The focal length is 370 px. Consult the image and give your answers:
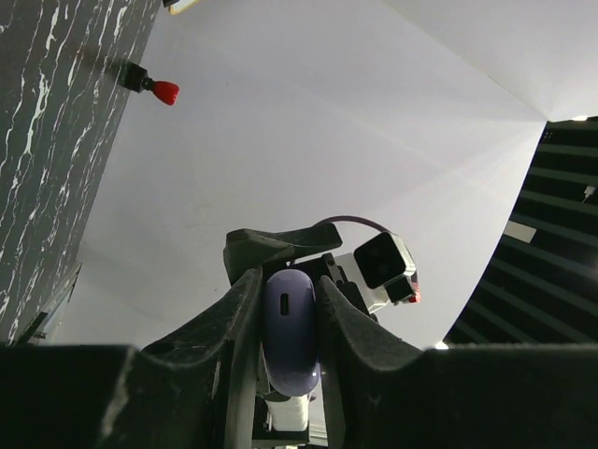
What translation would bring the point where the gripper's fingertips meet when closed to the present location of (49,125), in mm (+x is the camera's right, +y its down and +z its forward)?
(-207, -105, 161)

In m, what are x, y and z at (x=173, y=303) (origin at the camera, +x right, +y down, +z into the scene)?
(-0.260, 0.167, 0.800)

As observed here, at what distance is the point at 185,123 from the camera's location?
0.712 m

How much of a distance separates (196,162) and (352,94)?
0.361 meters

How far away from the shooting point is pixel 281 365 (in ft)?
0.419

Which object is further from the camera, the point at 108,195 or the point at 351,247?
the point at 351,247

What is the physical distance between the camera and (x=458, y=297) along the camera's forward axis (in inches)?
39.42

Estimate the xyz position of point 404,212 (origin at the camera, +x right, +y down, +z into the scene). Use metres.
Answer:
(0.271, -0.034, 0.890)

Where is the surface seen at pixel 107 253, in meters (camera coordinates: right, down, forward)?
(-0.373, 0.054, 0.736)

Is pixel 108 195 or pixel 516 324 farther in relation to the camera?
pixel 516 324

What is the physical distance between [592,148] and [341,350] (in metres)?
2.535

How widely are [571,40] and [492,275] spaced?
1871 millimetres

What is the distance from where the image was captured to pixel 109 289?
2.484ft

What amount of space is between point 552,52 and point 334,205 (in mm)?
523

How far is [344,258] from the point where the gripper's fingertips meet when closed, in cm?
20.0

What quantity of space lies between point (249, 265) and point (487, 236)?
899 millimetres

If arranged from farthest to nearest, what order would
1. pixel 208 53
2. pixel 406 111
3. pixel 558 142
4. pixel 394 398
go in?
1. pixel 558 142
2. pixel 406 111
3. pixel 208 53
4. pixel 394 398

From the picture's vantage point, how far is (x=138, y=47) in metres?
0.566

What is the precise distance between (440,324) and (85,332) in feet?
2.896

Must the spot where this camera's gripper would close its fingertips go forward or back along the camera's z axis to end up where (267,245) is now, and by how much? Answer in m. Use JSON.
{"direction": "forward", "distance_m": 0.105}

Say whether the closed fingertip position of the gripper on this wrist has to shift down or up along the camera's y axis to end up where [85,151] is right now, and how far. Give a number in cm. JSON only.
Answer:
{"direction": "up", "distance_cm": 11.7}

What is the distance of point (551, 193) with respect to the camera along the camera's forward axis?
82.28 inches

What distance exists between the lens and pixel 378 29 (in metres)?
0.767

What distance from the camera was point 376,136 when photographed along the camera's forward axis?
82.2 centimetres

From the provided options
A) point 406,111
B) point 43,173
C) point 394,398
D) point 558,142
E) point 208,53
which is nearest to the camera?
point 394,398

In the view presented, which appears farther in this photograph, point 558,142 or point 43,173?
point 558,142

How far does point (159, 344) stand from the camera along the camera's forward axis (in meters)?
0.073
